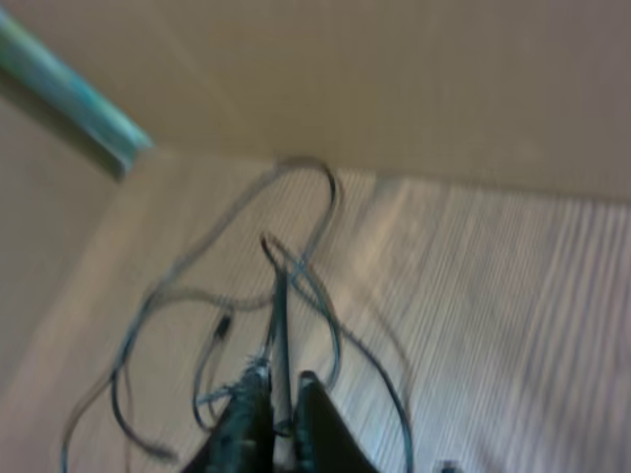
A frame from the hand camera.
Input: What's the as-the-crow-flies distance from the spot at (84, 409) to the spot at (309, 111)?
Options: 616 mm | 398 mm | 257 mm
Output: 398 mm
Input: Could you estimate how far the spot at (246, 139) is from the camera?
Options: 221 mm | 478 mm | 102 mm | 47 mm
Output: 478 mm
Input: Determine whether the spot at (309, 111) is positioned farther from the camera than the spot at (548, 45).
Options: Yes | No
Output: Yes
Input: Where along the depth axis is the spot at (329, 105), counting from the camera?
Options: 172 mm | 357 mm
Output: 357 mm
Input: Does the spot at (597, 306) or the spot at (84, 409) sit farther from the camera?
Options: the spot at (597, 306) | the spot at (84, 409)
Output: the spot at (84, 409)
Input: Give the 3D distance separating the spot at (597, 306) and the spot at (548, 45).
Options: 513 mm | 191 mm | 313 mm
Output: 191 mm
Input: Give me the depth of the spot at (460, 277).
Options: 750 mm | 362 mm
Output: 362 mm
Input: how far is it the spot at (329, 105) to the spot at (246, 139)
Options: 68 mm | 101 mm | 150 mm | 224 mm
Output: 150 mm
